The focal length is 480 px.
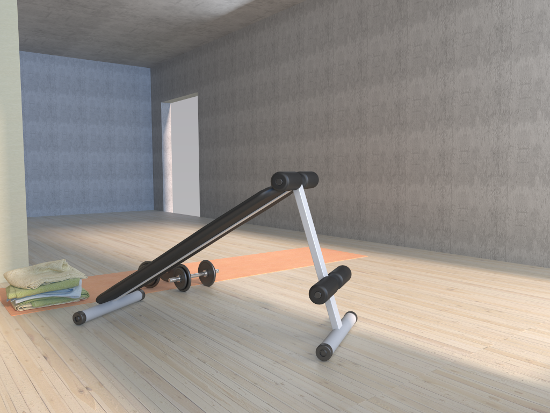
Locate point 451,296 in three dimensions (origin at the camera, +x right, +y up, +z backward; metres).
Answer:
(1.06, -0.53, -2.85)

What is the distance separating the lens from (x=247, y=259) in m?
4.06

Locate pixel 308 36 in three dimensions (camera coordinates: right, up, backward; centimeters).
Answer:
(39, 202, -565)

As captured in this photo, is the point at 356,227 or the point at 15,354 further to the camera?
the point at 356,227

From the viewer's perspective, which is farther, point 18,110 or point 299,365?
point 18,110

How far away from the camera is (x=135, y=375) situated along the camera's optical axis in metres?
1.77

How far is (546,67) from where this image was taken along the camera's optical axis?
358 centimetres

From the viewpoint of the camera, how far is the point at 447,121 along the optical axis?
4.25 meters

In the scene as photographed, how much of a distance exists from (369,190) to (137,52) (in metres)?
5.11

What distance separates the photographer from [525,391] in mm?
1618

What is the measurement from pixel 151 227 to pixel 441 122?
4.02 metres

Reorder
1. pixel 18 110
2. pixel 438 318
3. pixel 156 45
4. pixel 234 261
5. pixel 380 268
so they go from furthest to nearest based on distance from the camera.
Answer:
pixel 156 45
pixel 234 261
pixel 380 268
pixel 18 110
pixel 438 318

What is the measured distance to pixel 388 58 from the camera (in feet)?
15.5

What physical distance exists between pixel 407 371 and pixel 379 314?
709 mm

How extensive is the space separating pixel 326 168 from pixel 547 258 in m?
2.54

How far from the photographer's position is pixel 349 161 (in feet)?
17.1

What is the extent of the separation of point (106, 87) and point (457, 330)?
814cm

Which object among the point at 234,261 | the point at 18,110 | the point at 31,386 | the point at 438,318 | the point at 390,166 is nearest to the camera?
the point at 31,386

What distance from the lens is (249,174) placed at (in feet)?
22.2

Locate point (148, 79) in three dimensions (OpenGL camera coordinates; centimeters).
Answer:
(-246, 247, -926)

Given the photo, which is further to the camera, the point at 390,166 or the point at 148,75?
the point at 148,75

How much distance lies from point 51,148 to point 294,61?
4828 millimetres

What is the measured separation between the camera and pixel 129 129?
9081 millimetres
